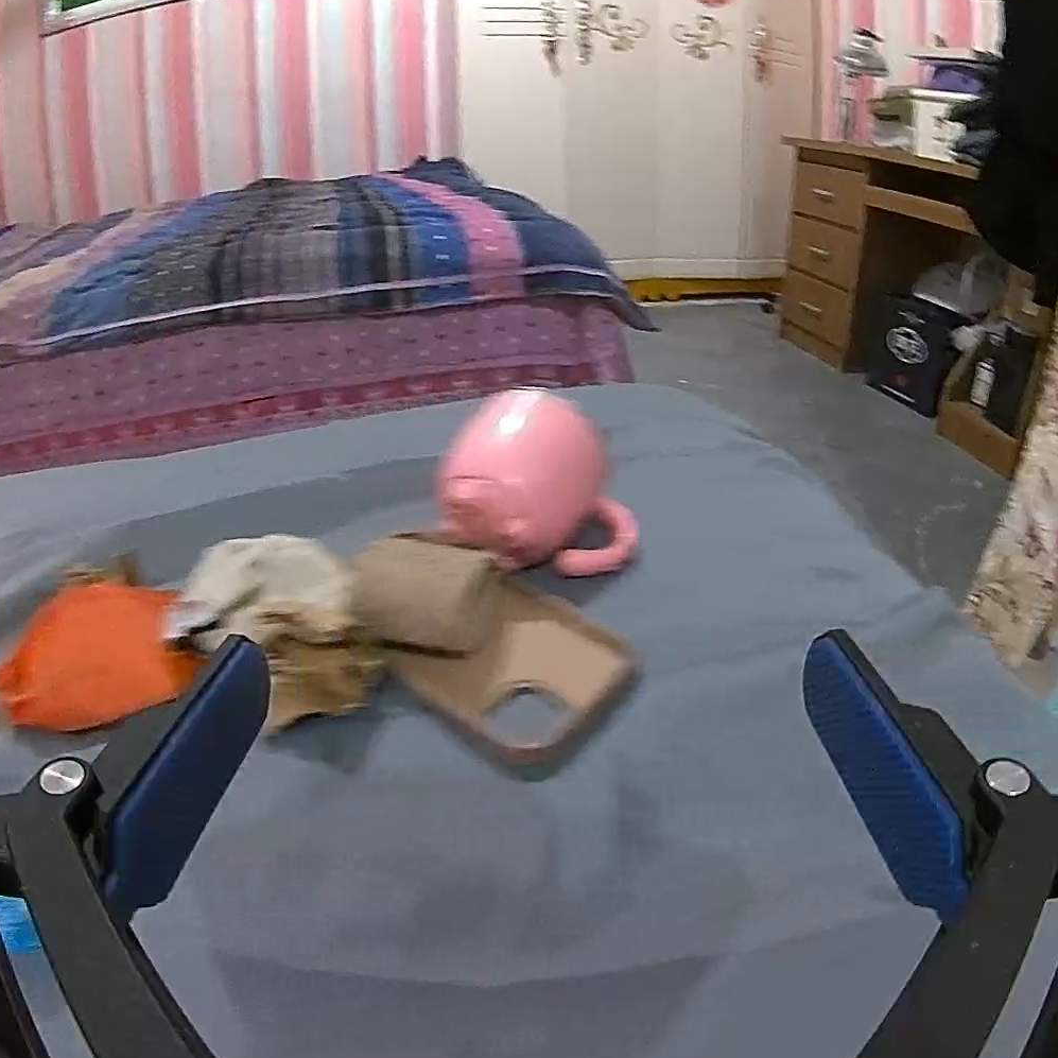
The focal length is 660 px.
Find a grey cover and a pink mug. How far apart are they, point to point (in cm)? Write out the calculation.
Grey cover: pixel (429, 953), depth ≈ 15.6 cm
Pink mug: pixel (523, 474), depth ≈ 30.2 cm
Offset in the image plane ≈ 14.6 cm
Depth offset = 30.2 − 15.6 = 14.6 cm
Straight-line distance = √(offset in the image plane² + depth offset²) = √(14.6² + 14.6²) = 20.6 cm
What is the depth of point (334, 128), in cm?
254.0
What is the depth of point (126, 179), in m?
2.348
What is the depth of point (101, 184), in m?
2.312
